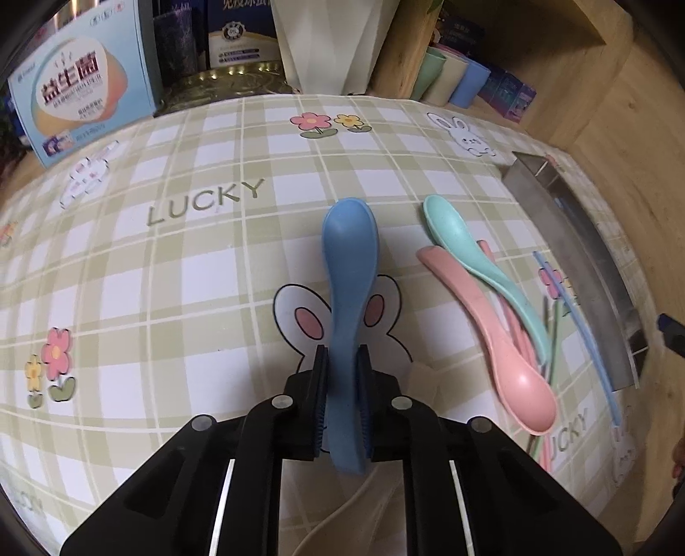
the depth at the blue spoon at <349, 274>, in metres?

0.137

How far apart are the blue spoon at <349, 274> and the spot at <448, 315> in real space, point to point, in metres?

0.069

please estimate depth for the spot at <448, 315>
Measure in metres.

0.154

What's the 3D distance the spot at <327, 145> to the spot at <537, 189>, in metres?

0.211

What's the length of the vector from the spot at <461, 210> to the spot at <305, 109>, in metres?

0.194

